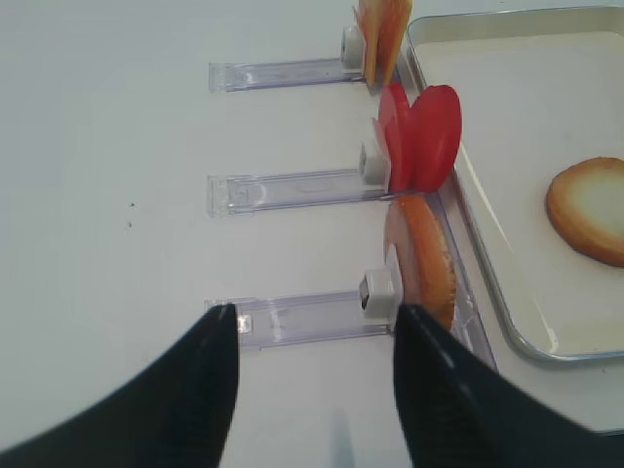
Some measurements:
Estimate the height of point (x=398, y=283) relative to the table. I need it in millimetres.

57 mm

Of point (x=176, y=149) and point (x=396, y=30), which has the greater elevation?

Point (x=396, y=30)

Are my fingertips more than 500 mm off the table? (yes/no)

No

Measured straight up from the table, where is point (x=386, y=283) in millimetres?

46 mm

